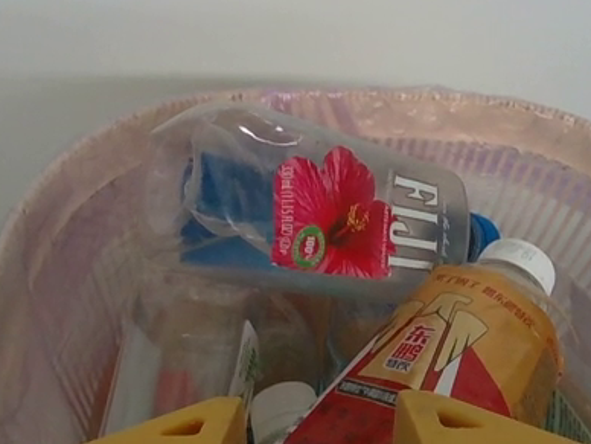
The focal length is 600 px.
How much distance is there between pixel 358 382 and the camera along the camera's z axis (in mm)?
177

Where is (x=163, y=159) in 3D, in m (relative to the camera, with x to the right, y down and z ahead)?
(-0.048, -0.023, 0.220)

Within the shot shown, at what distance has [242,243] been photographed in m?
0.191

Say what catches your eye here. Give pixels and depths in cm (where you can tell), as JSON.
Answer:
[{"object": "amber bottle", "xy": [460, 345], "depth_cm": 18.0}, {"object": "clear Fiji bottle", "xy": [316, 208]}, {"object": "plastic bottles", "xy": [178, 368], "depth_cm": 23.4}]

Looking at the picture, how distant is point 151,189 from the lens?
0.225m

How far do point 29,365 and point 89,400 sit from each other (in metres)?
0.044

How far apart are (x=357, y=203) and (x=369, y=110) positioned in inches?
2.70

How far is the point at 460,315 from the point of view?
0.189 meters

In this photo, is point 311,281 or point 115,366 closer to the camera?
point 311,281

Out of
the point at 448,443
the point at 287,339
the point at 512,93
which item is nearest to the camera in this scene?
the point at 448,443

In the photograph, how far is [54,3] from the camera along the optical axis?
363 mm

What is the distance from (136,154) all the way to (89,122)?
0.751ft

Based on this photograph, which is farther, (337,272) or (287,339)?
(287,339)

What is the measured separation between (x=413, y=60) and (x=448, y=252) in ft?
0.779

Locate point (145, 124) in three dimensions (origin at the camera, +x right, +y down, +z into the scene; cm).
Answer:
(-5.4, -3.5, 21.7)

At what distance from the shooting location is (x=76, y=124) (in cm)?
42.6

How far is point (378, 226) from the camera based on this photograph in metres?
0.200

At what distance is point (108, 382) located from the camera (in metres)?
0.230
